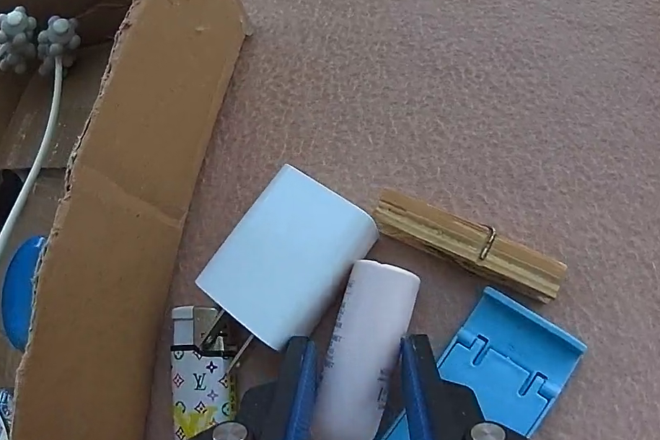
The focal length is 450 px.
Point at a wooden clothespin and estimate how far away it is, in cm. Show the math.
Position in the image: (472, 247)
Edge pixels: (375, 205), (561, 285)
Span in pixels = √((561 − 375)² + (285 − 205)²) = 202 px
Actual span ≈ 5.9 cm
Depth = focal length × actual span / span in pixels = 450 × 5.9 / 202 = 13.1 cm
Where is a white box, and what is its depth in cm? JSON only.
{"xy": [284, 268], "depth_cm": 12.2}
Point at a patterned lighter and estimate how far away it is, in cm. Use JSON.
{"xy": [201, 384], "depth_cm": 13.0}
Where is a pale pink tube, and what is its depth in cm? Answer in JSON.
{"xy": [367, 348], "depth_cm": 11.2}
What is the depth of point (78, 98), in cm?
18.6
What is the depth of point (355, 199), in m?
0.148
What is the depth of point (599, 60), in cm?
14.6
